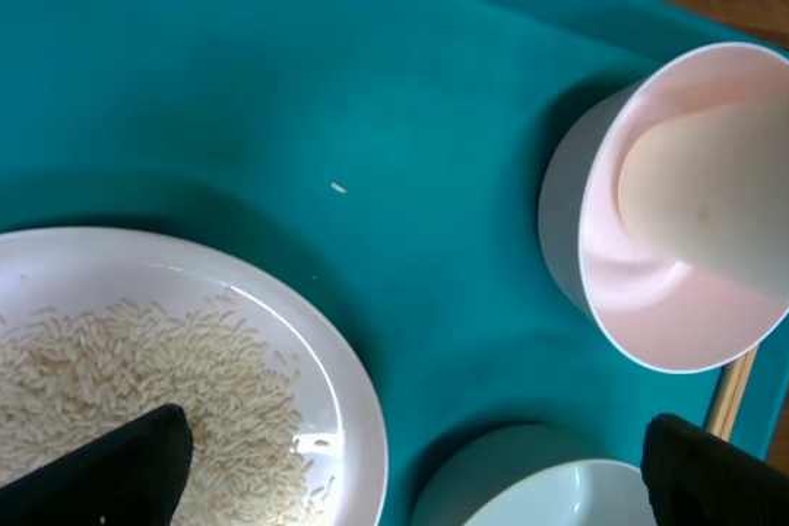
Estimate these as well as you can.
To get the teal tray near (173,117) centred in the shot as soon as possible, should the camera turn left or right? left
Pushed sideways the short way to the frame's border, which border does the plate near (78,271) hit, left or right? left
